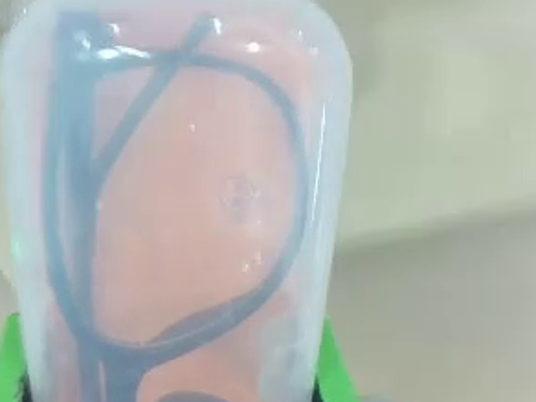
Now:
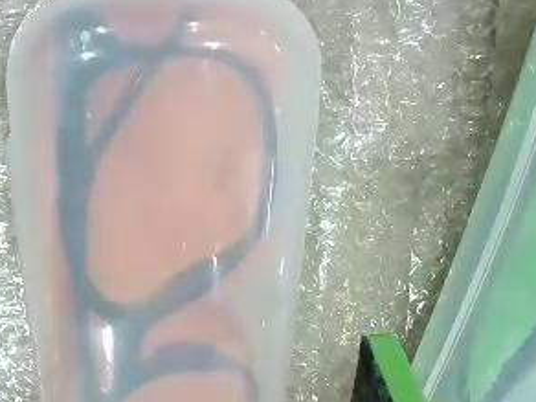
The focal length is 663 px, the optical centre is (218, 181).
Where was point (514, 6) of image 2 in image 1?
out of view
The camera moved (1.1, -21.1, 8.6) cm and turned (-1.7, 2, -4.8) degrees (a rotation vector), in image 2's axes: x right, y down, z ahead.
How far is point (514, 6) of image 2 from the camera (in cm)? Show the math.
Same point in image 1: out of view, so can't triangulate
Depth by eye ≈ 13.9 cm
